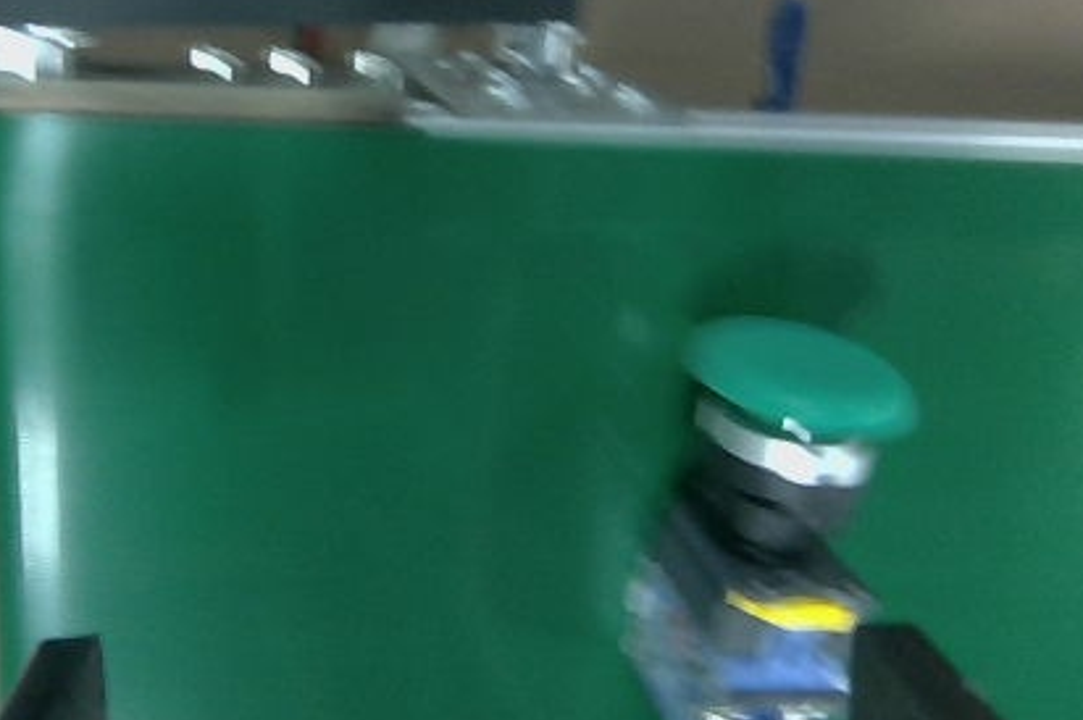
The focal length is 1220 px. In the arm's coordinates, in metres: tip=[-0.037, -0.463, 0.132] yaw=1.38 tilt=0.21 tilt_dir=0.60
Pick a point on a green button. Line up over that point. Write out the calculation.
Green button: at (800, 379)
Spot straight below the gripper: (381, 424)
Gap right in the picture ≈ 0.077 m
Gap up in the picture ≈ 0.009 m
Picture right, in the arm's axes = (cos(yaw), sin(yaw)) = (cos(1.38), sin(1.38)) = (0.190, 0.982)
Picture up, in the arm's axes = (-sin(yaw), cos(yaw)) = (-0.982, 0.190)
Move = gap right × picture right + gap up × picture up = 0.077 × (0.190, 0.982) + 0.009 × (-0.982, 0.190) = (0.006, 0.077) m
New position = tip + move = (-0.037, -0.463) + (0.006, 0.077) = (-0.031, -0.386) m
Length of the move = √(0.006² + 0.077²) = 0.077 m
Lined up before moving (within 0.02 m)? 0.077 ≥ 0.02, so no
